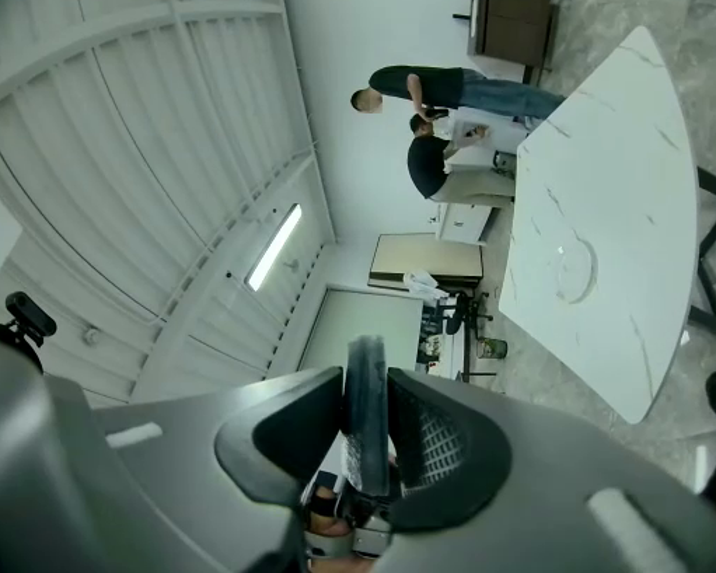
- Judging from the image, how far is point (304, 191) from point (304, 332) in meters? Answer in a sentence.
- My estimate is 2.5 metres.
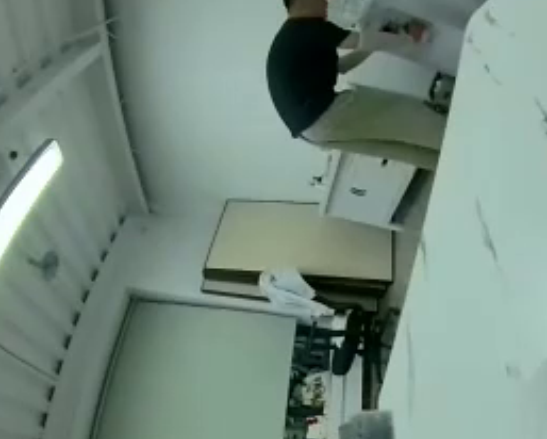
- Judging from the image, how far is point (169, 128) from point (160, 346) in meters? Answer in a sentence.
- My estimate is 2.3 metres.
